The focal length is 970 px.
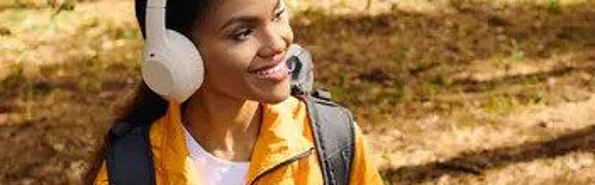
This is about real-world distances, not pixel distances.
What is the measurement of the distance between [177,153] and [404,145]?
3.62 m

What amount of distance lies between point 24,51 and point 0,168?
203 cm

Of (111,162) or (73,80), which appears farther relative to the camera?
(73,80)

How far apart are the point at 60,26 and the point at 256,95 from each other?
624cm

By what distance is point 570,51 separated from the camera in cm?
728

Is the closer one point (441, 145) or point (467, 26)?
point (441, 145)

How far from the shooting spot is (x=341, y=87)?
267 inches

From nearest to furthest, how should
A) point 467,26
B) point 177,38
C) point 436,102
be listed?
point 177,38, point 436,102, point 467,26

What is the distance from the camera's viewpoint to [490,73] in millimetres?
6895

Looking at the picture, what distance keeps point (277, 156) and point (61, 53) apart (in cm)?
559

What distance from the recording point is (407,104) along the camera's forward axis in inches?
254

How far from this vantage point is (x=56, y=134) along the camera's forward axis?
625 centimetres

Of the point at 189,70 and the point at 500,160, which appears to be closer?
the point at 189,70

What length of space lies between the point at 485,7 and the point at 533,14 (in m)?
0.43

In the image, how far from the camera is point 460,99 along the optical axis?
6.48 meters

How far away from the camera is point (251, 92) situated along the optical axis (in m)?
2.24

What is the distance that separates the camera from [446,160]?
222 inches

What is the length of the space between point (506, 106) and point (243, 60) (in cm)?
438

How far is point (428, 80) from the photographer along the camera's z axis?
6.85 m

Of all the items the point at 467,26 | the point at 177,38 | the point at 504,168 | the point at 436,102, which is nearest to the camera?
the point at 177,38

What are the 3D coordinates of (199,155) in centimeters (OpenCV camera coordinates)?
(-24, 16, 245)

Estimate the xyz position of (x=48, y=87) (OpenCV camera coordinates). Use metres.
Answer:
(-1.77, -0.04, 7.04)

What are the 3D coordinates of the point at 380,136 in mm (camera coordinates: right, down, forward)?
(516, 274, 6011)
